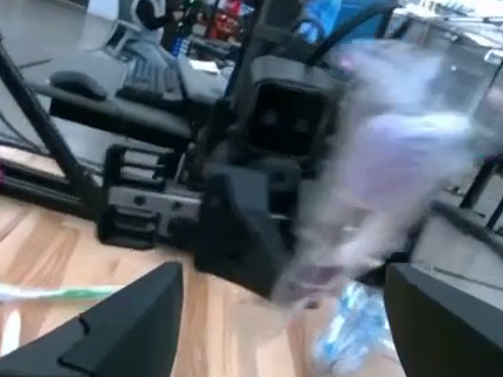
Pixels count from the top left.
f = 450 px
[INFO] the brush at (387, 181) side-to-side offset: 2.4 cm to the right.
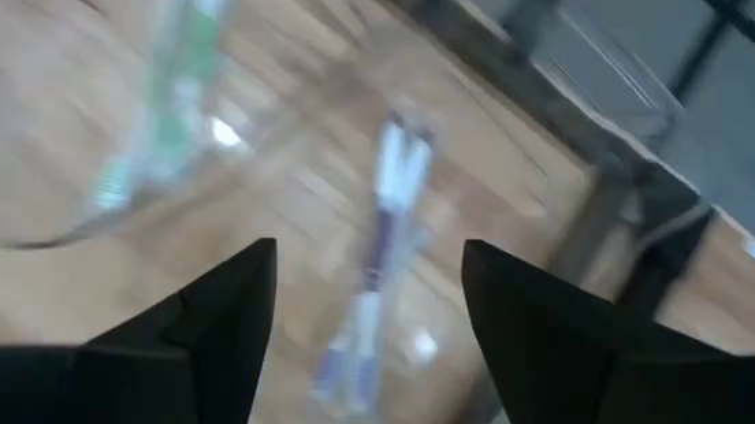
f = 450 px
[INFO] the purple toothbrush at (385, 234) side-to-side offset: 2.7 cm to the right.
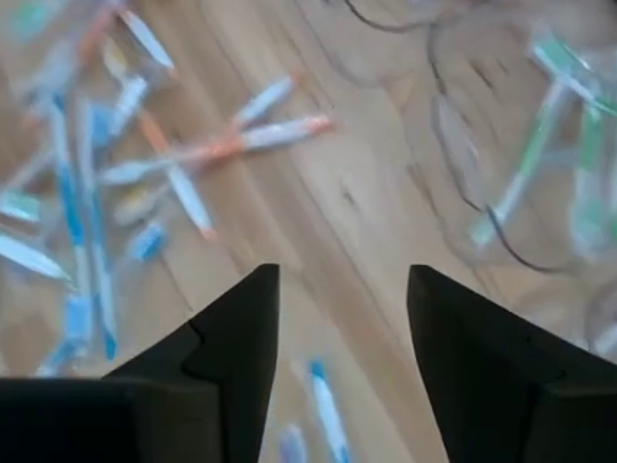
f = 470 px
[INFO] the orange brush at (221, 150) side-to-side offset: 7.0 cm to the left.
